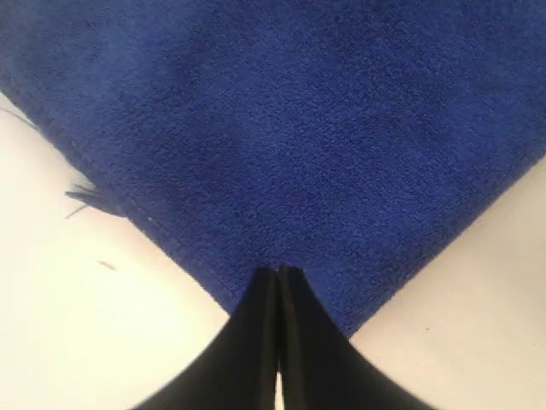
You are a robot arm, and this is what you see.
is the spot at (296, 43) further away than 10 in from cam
no
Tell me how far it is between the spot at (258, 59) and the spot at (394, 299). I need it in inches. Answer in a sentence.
The spot at (258, 59) and the spot at (394, 299) are 4 in apart.
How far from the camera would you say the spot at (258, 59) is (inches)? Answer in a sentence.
The spot at (258, 59) lies at roughly 6 in from the camera.
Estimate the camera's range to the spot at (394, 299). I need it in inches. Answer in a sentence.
Along the camera's viewing axis, the spot at (394, 299) is 6 in out.
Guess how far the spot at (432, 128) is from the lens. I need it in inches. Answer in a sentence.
The picture puts the spot at (432, 128) at a depth of 6 in.
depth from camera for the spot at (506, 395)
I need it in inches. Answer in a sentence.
The estimated depth of the spot at (506, 395) from the camera is 7 in.
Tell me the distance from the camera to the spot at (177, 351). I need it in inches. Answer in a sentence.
The spot at (177, 351) sits 7 in from the camera.
